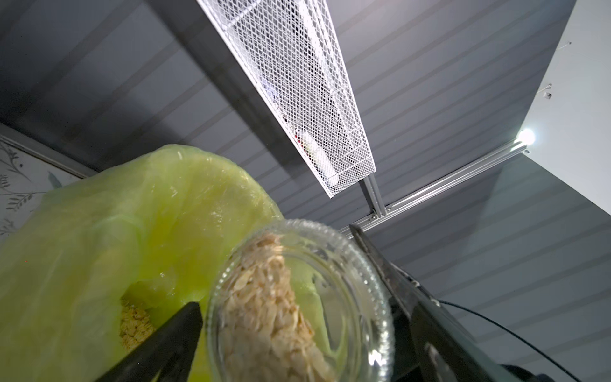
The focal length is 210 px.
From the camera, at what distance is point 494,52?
0.453m

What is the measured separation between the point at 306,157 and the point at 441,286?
57.2cm

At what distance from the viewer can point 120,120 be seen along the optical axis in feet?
1.199

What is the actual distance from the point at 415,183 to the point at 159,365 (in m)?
0.788

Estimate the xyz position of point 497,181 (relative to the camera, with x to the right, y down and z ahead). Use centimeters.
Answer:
(62.5, -2.7, 69.5)

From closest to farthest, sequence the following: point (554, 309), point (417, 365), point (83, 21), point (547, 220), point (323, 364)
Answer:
point (323, 364), point (417, 365), point (83, 21), point (554, 309), point (547, 220)

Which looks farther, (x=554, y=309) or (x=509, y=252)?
(x=509, y=252)

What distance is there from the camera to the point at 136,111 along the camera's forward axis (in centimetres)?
36.3

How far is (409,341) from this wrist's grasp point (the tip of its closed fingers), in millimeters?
82

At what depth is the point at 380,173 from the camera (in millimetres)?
645

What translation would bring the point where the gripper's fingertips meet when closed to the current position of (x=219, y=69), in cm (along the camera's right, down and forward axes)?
(-14.2, -23.7, 25.7)

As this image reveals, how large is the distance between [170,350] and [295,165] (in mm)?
479

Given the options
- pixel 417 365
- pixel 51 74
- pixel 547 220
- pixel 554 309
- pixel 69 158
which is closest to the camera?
pixel 417 365

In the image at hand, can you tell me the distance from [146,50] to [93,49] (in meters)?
0.064

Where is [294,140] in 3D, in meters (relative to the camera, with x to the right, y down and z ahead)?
(-0.016, -0.071, 0.324)

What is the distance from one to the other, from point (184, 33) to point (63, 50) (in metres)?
0.156

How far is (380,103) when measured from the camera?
1.548 feet

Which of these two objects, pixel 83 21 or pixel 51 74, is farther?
pixel 51 74

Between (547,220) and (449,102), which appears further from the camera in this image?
(547,220)

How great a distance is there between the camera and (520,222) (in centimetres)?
61.6

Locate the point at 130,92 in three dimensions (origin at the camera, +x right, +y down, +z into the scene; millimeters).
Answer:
(-279, -147, 341)

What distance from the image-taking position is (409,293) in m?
0.101

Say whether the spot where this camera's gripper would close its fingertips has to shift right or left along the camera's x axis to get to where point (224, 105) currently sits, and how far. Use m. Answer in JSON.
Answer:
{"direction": "left", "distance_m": 0.149}

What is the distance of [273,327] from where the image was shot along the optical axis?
0.270 ft

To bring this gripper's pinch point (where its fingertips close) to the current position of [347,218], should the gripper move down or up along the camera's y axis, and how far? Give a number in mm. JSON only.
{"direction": "down", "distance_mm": 46}

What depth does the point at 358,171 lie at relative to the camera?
1.352 feet

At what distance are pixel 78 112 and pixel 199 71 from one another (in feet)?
0.662
